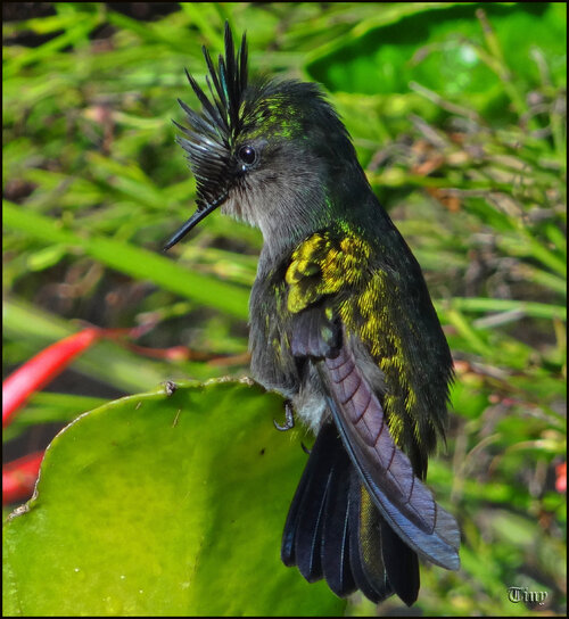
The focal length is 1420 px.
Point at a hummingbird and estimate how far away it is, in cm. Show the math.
Pixel: (329, 329)
Opposite edges: (229, 29), (411, 602)
Size in pixels = sqrt((411 - 229)^2 + (602 - 29)^2) = 601 px
True size: about 8.3 cm
Depth = focal length * true size / size in pixels = 1420 * 8.3 / 601 = 19.6 cm
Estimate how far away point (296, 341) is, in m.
0.192
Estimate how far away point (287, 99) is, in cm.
20.7
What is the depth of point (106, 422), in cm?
15.1
